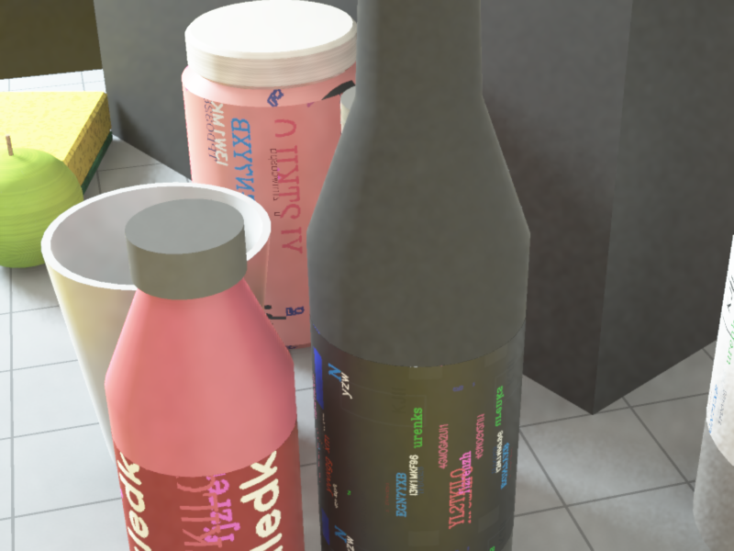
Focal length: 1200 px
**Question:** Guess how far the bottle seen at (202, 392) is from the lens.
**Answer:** Around 30.3 cm

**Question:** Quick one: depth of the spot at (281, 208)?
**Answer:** Around 48.2 cm

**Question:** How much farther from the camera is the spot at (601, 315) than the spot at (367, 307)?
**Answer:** Around 15.3 cm

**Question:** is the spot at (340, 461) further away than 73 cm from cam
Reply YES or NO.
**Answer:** NO

